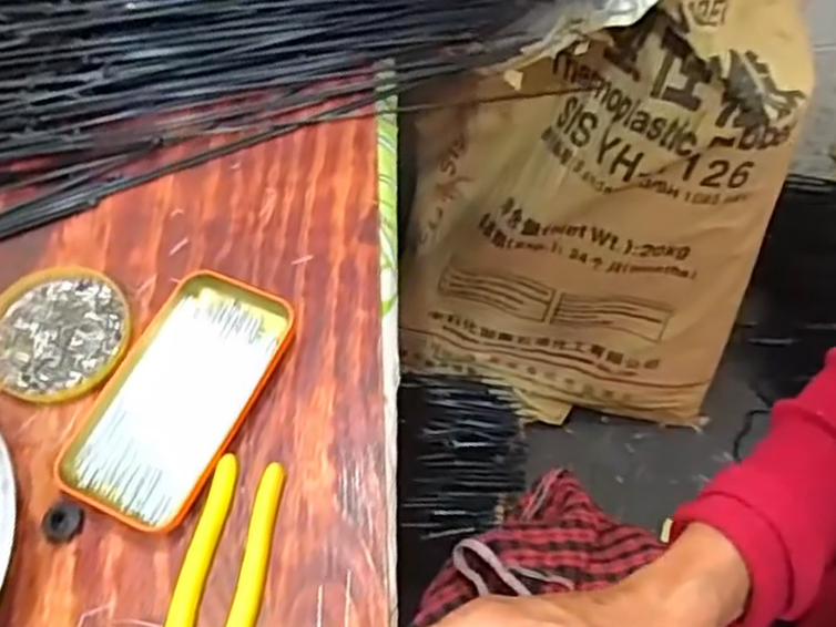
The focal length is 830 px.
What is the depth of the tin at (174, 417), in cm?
45.5
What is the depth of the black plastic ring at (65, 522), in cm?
42.6
